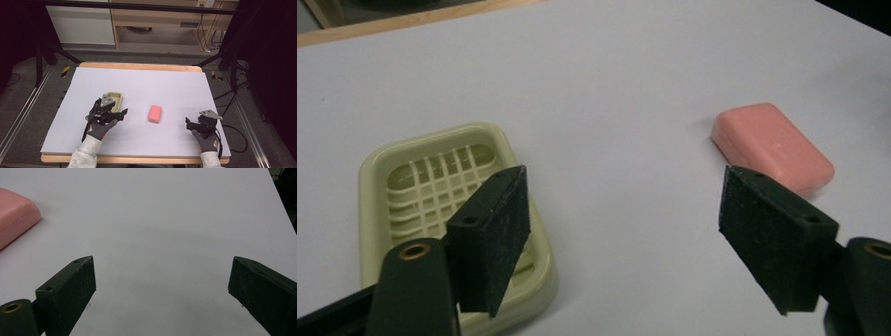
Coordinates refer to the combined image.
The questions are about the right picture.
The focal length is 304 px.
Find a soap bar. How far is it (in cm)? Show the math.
Pixel: (775, 148)
Endpoints: (728, 109), (811, 194)
Size in the image = √((811 - 728)² + (194 - 109)²) = 119 px
Real size ≈ 8.1 cm
Depth = focal length × real size / size in the image = 304 × 8.1 / 119 = 20.7 cm
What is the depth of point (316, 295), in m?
0.16
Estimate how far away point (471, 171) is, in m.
0.20
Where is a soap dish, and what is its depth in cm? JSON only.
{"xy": [429, 189], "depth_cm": 18.7}
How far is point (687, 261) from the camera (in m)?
0.18
